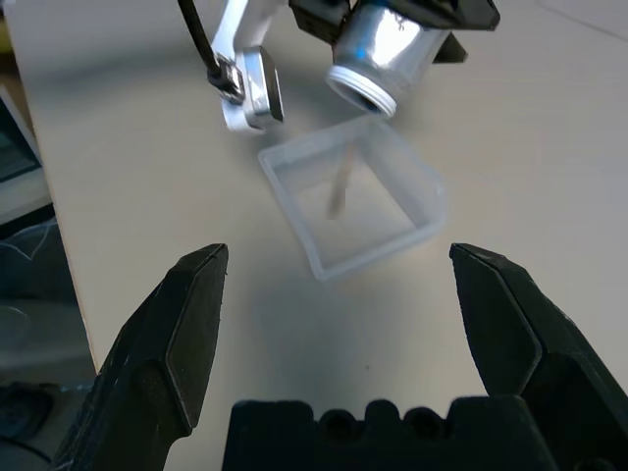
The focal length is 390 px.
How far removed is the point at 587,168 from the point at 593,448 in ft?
1.089

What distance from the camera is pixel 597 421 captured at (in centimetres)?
6.6

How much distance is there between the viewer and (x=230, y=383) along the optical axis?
231mm

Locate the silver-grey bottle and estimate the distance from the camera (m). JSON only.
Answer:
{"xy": [386, 47], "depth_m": 0.225}

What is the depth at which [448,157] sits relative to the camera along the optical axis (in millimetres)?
341

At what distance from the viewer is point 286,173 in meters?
0.339

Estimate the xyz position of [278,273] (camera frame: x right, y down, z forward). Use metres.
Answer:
(-0.021, 0.028, 0.277)

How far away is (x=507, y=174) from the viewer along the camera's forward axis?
325 mm

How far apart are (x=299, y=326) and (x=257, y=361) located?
0.035 metres

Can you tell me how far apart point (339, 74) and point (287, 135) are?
0.453 feet

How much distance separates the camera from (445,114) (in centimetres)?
37.9

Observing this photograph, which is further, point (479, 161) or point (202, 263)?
point (479, 161)

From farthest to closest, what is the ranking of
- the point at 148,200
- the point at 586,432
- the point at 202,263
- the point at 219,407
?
the point at 148,200
the point at 219,407
the point at 202,263
the point at 586,432

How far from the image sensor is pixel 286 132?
374 millimetres

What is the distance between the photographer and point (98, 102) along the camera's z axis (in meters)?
0.425

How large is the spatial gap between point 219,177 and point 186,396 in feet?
0.897

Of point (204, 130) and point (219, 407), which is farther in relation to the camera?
point (204, 130)

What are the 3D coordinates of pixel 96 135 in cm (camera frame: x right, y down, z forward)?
(-21.3, -10.0, 38.8)
